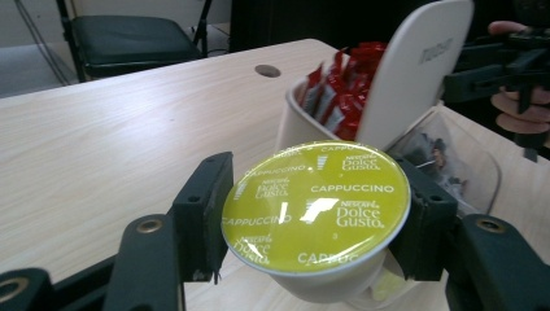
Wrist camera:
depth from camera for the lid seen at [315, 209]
I'd estimate 7.5 cm.
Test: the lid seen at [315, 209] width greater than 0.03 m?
Yes.
